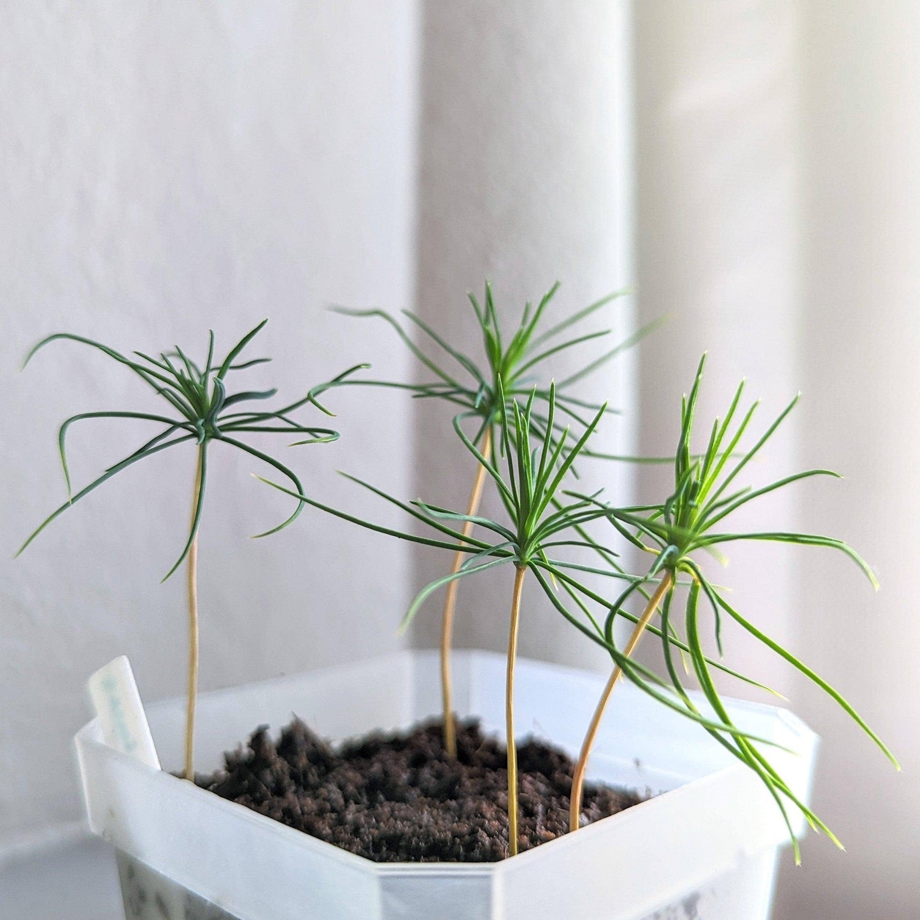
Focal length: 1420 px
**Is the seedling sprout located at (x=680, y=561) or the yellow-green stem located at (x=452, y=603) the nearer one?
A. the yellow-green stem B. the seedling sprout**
B

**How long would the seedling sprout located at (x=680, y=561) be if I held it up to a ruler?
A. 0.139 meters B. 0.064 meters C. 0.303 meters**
B

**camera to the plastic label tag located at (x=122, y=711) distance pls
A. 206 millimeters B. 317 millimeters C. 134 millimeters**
A

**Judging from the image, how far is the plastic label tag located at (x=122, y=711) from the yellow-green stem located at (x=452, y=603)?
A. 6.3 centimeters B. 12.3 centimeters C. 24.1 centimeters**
A

